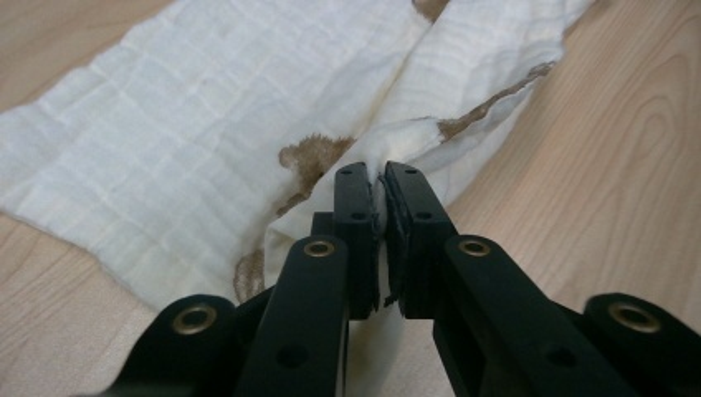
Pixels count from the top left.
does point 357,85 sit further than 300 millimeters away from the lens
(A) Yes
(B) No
(B) No
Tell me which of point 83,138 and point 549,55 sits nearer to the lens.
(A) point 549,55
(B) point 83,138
(B) point 83,138
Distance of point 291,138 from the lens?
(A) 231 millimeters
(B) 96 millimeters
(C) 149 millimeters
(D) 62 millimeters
(C) 149 millimeters
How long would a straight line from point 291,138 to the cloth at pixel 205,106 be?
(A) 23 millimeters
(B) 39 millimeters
(B) 39 millimeters
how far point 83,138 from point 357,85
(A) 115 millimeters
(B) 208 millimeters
(A) 115 millimeters
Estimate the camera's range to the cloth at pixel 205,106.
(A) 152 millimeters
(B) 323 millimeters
(A) 152 millimeters
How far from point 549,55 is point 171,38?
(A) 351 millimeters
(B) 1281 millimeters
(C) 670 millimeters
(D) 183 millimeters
(D) 183 millimeters
